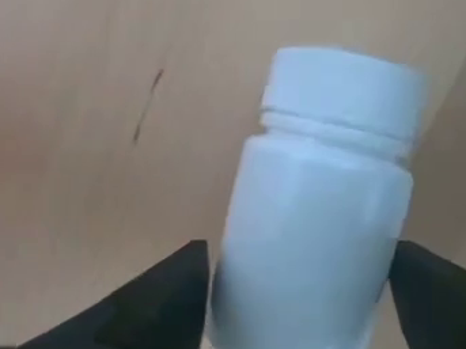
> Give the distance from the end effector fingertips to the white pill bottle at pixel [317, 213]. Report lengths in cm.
2.8 cm.
